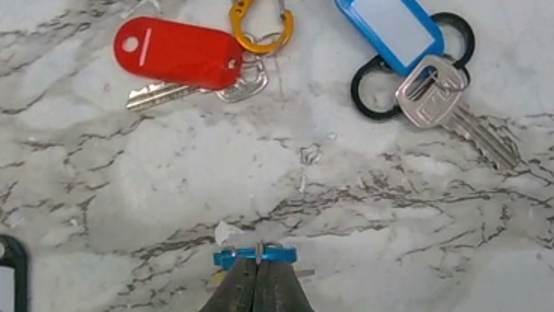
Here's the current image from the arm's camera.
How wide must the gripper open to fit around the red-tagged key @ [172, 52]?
roughly 21 millimeters
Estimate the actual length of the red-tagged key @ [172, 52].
close to 48 millimeters
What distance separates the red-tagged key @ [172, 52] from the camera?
The red-tagged key @ [172, 52] sits about 218 millimeters away.
